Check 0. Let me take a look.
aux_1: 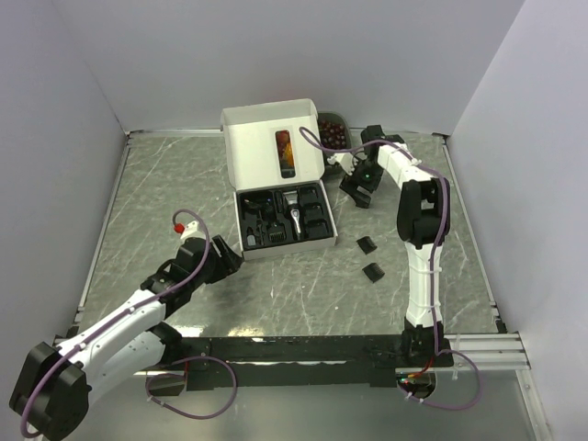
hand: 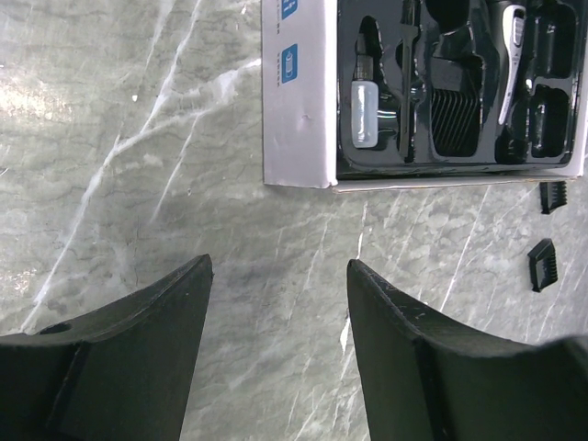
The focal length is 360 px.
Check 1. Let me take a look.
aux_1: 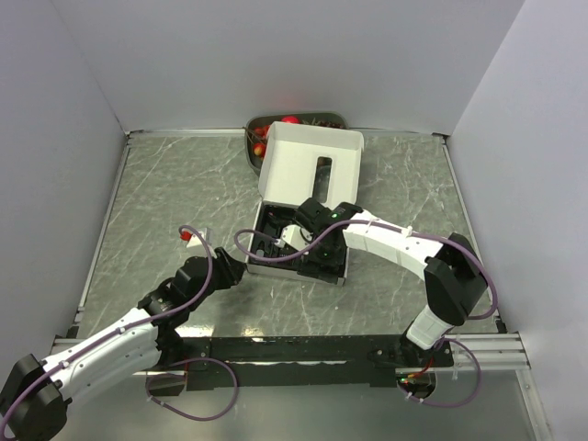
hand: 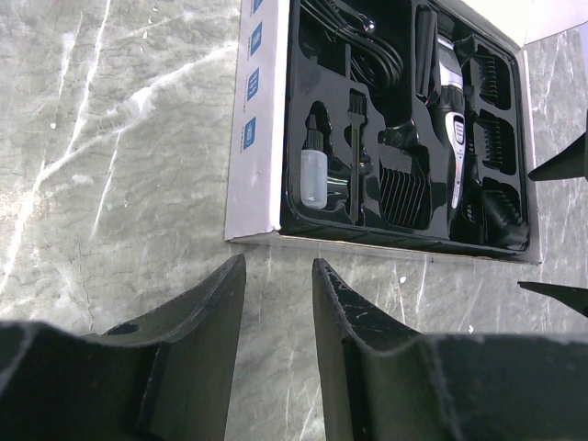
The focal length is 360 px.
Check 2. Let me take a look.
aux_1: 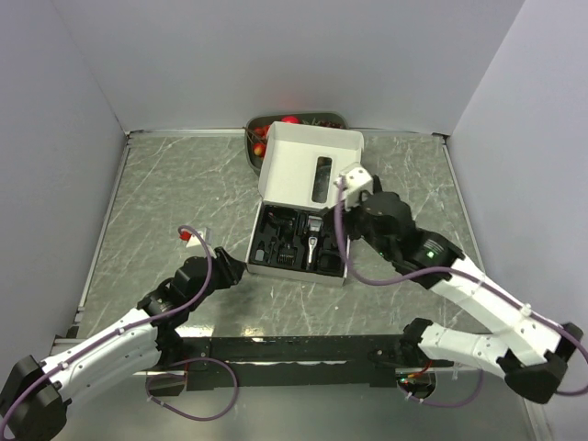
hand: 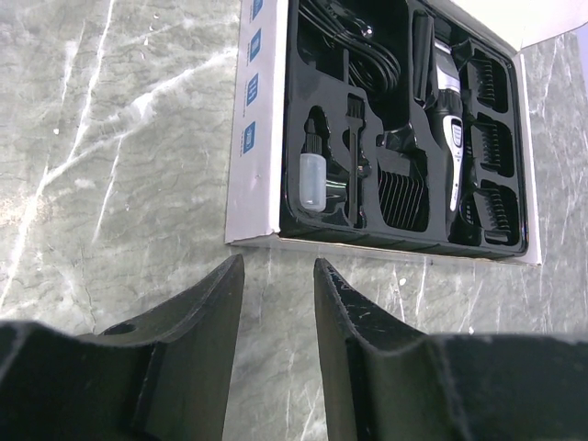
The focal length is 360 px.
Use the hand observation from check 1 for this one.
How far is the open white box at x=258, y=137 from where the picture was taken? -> 19.1cm.
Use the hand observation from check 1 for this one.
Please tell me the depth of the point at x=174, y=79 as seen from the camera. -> Depth: 21.4cm.
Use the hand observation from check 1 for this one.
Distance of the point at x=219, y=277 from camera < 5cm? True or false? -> False
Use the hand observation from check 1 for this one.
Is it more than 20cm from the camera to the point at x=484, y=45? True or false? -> True
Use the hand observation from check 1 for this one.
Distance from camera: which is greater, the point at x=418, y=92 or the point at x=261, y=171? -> It would be the point at x=418, y=92.
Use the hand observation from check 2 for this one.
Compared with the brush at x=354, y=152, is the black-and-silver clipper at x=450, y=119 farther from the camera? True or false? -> True
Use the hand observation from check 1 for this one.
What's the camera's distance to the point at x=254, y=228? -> It's about 18.4cm away.
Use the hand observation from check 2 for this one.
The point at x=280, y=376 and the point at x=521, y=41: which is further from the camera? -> The point at x=521, y=41 is the more distant one.
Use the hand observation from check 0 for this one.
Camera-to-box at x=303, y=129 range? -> I'd say 16.5cm.
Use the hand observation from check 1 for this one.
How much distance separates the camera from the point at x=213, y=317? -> Somewhere near 9.1cm.
